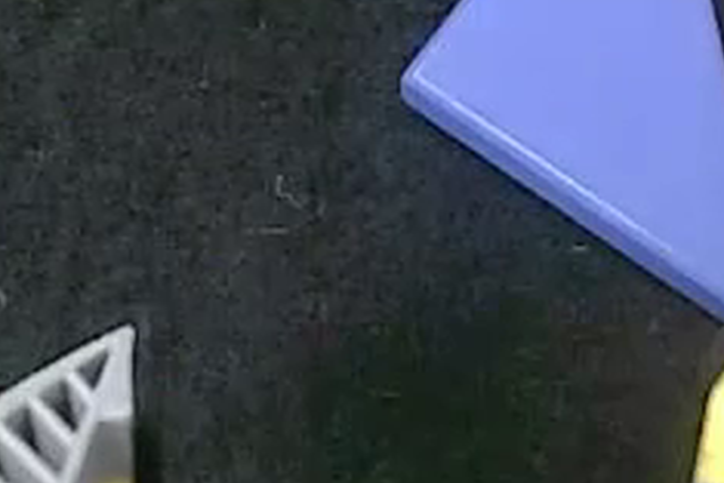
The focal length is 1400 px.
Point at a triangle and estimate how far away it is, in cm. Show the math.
Location: (577, 59)
Edge pixels: (420, 110), (718, 44)
Size in the image = √((718 - 420)² + (110 - 44)²) = 305 px
Real size ≈ 3.2 cm
Distance = focal length · real size / size in the image = 1400 · 3.2 / 305 = 14.7 cm
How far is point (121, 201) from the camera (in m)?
0.159
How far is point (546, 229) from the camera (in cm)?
15.1
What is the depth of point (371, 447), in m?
0.148
